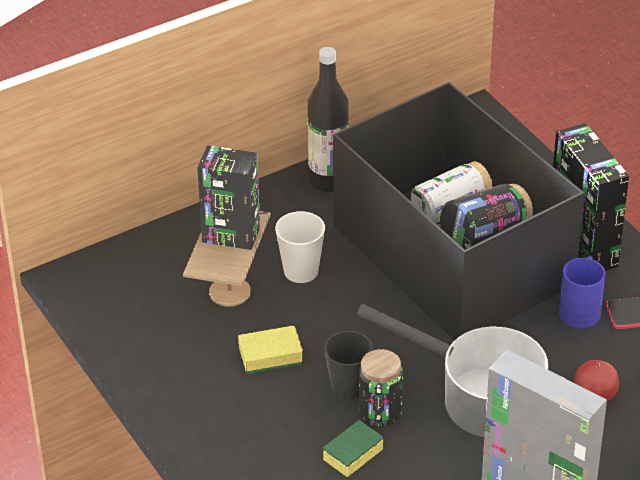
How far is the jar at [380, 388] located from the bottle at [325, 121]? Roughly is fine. Measured in 3D, the distance from the jar at [380, 388] to the bottle at [325, 121] is 0.6 m.
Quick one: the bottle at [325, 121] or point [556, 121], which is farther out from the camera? Depth comparison of point [556, 121] and the bottle at [325, 121]: the farther is point [556, 121].
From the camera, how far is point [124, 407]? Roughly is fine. From the viewpoint of this photo, point [124, 407] is 3.4 m away.
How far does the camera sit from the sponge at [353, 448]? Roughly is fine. The sponge at [353, 448] sits 3.3 m from the camera.
